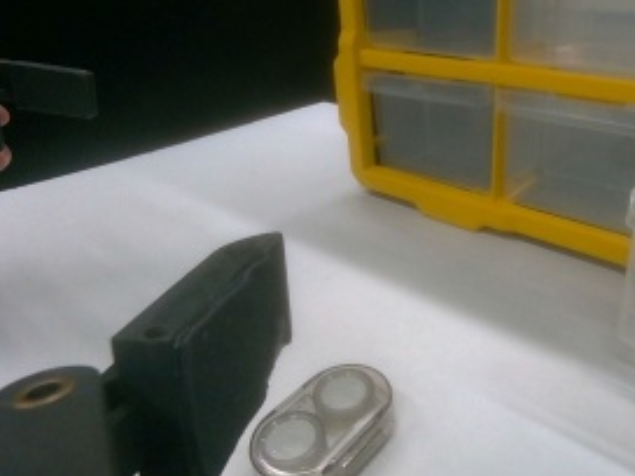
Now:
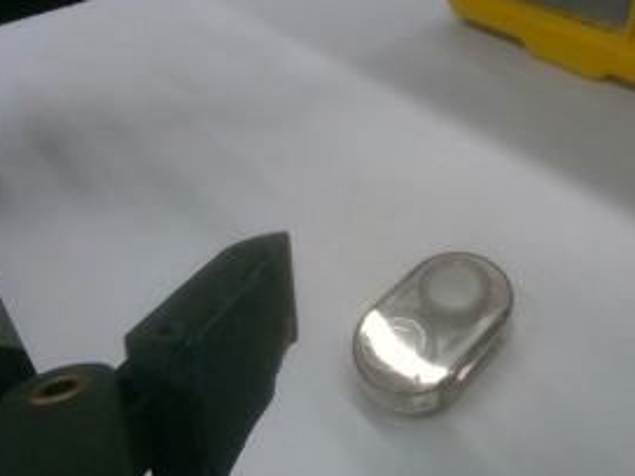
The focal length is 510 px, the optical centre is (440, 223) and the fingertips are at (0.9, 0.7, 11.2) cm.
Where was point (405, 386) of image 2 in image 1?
[294, 475]
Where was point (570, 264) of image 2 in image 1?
[447, 372]
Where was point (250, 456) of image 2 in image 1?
out of view
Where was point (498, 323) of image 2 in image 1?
[377, 415]
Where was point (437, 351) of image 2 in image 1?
[326, 445]
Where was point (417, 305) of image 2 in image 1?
[310, 408]
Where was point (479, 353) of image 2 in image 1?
[362, 443]
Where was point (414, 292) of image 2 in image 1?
[308, 399]
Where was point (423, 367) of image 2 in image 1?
[311, 458]
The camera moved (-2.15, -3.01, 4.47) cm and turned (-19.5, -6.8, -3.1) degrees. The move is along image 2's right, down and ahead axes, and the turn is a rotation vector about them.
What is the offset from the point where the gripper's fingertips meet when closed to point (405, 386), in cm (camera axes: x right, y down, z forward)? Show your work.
In image 1: (294, 475)
Lens distortion: small
Without the rotation = (294, 475) rotated by (19.5, 6.8, 3.1) degrees = (361, 275)
Parallax in y = 275 - 386 = -111 px
Pixels from centre = 275 - 223 = 52 px
Depth = (focal length · move down - pixels from centre · move ahead) / parallax = (510 · (-3.01) - 52 · 4.47) / (-111) = (-1535.1 - 232.44) / (-111) = -1767.54 / (-111) = 15.9 cm
Right of the camera = (x - centre x) · depth / focal length = (405 - 440) · 15.9 / 510 = -1.1 cm
Down from the camera = (y - centre y) · depth / focal length = (386 - 223) · 15.9 / 510 = 5.1 cm
From the fingertips = (right, down, depth) - fingertips = (-1.1, 5.1, 15.9) - (0.9, 0.7, 11.2) = (-2.0, 4.4, 4.7) cm
Between the fingers? no
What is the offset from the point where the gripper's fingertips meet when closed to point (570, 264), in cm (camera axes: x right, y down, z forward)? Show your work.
In image 1: (447, 372)
Lens distortion: small
Without the rotation = (447, 372) rotated by (19.5, 6.8, 3.1) degrees = (504, 196)
Parallax in y = 196 - 264 = -68 px
Pixels from centre = 196 - 223 = -27 px
Depth = (focal length · move down - pixels from centre · move ahead) / parallax = (510 · (-3.01) - (-27) · 4.47) / (-68) = (-1535.1 - (-120.69)) / (-68) = -1414.41 / (-68) = 20.8 cm
Right of the camera = (x - centre x) · depth / focal length = (570 - 440) · 20.8 / 510 = 5.3 cm
Down from the camera = (y - centre y) · depth / focal length = (264 - 223) · 20.8 / 510 = 1.7 cm
From the fingertips = (right, down, depth) - fingertips = (5.3, 1.7, 20.8) - (0.9, 0.7, 11.2) = (4.4, 1.0, 9.6) cm
Between the fingers? no
